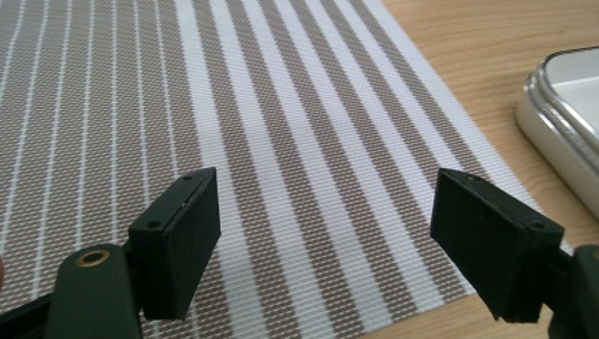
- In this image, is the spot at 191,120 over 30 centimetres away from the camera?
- No
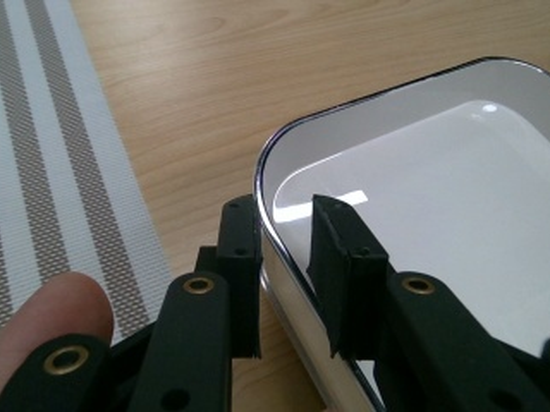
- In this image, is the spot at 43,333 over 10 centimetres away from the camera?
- No
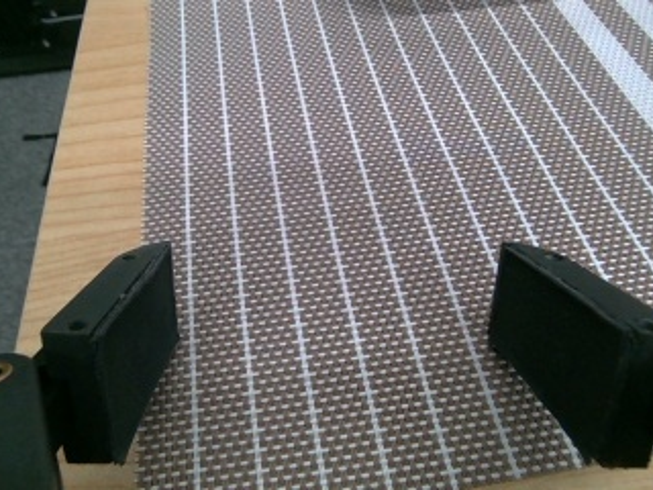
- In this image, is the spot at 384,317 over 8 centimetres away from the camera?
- Yes
